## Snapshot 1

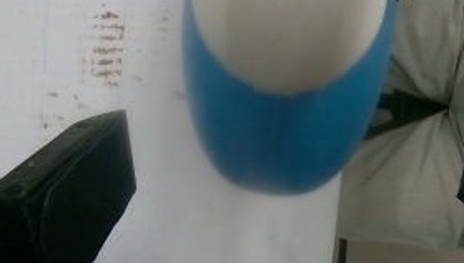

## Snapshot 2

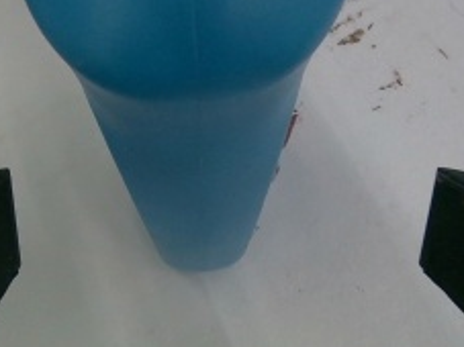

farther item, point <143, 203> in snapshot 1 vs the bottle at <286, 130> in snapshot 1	point <143, 203> in snapshot 1
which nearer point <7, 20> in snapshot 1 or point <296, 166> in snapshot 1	point <296, 166> in snapshot 1
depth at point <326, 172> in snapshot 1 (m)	0.099
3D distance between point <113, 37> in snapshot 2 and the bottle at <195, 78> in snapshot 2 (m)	0.012
